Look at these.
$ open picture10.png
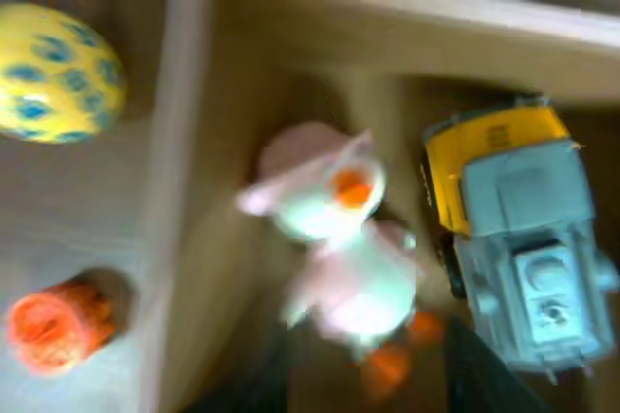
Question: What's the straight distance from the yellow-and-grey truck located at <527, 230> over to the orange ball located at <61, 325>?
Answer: 25.8 cm

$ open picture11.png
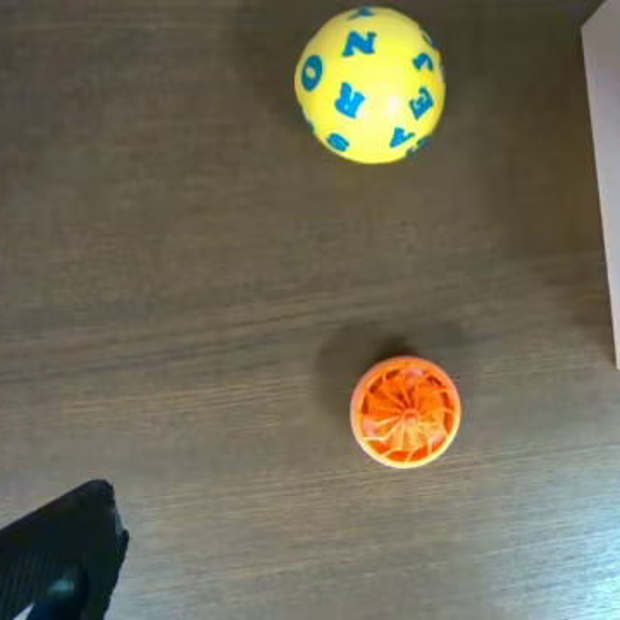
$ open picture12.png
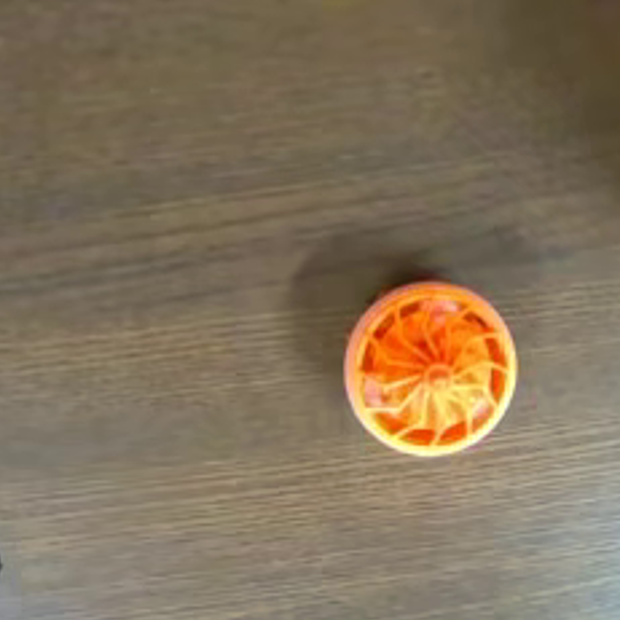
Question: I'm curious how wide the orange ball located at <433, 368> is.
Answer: 5.2 cm

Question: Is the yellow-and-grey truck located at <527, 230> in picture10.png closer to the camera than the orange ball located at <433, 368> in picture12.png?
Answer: yep

